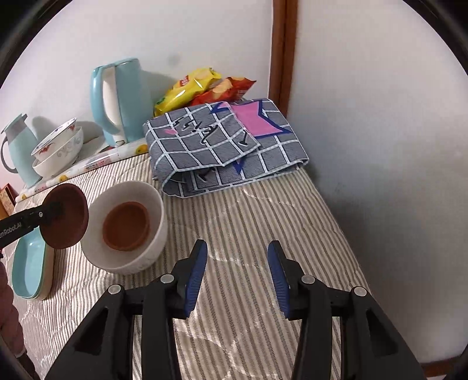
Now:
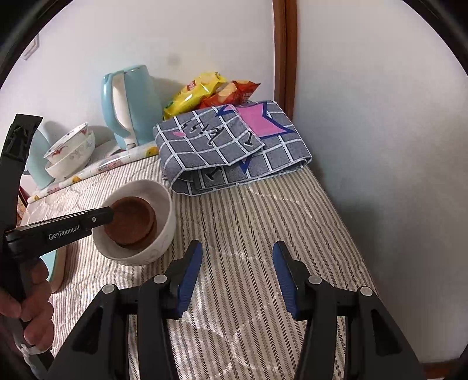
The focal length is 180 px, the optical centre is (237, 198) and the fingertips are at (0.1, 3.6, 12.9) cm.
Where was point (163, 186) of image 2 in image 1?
[153, 188]
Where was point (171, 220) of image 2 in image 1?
[163, 224]
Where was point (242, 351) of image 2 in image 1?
[241, 360]
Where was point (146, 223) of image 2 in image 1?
[142, 227]
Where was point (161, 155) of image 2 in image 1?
[151, 154]
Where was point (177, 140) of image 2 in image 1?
[169, 138]
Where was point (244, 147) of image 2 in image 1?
[238, 147]
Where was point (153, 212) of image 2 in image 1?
[148, 217]
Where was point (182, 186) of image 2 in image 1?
[173, 187]
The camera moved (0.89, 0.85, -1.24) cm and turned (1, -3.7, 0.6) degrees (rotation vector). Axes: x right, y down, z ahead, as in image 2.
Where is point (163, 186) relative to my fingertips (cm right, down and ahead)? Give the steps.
Same point in image 1: (153, 188)
Lens distortion: small
Without the rotation = (153, 188) rotated by (-1, 3.7, -0.6) degrees = (167, 192)
Parallax in y = 192 - 186 = 6 px, too small to triangulate
Estimated depth ~ 21.9 cm
Right of the camera ~ -9.6 cm
Down from the camera ~ -1.6 cm
From the fingertips = (right, down, depth) - fingertips = (-9.6, -1.6, 21.9) - (0.1, 3.6, 12.9) = (-9.7, -5.2, 9.0) cm
Would the fingertips close on that exact spot? no
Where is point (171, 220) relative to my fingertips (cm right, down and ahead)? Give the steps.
Same point in image 1: (163, 224)
Lens distortion: small
Without the rotation = (163, 224) rotated by (-1, 3.7, -0.6) degrees = (176, 227)
Parallax in y = 227 - 220 = 7 px, too small to triangulate
Estimated depth ~ 19.6 cm
Right of the camera ~ -7.6 cm
Down from the camera ~ 2.5 cm
From the fingertips = (right, down, depth) - fingertips = (-7.6, 2.5, 19.6) - (0.1, 3.6, 12.9) = (-7.7, -1.1, 6.7) cm
Would the fingertips close on that exact spot? no
